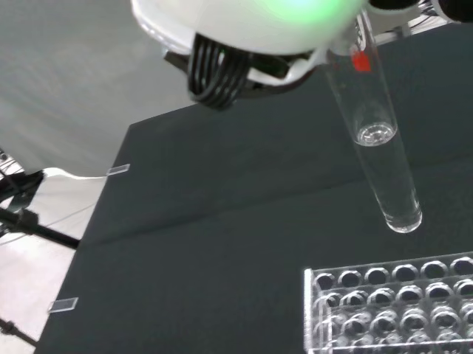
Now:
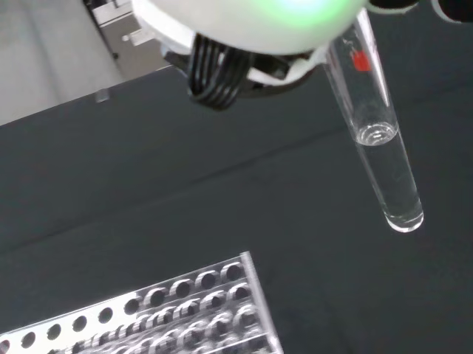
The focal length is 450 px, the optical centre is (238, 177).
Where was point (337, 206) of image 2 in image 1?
out of view
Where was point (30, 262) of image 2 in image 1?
[313, 209]
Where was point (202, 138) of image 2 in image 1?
out of view
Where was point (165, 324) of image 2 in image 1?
out of view
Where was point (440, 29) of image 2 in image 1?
out of view
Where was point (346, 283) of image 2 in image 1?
out of view
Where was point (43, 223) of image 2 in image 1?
[320, 174]
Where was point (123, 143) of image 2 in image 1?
[395, 104]
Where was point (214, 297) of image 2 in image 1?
out of view
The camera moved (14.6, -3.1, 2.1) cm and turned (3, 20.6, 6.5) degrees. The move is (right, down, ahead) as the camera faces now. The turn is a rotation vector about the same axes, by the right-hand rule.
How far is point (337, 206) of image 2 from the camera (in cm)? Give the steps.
Match in image 1: out of view, so can't triangulate
Depth by eye ≈ 51.8 cm
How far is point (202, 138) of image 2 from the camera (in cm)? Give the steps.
Match in image 1: out of view, so can't triangulate
Depth by eye ≈ 66.1 cm
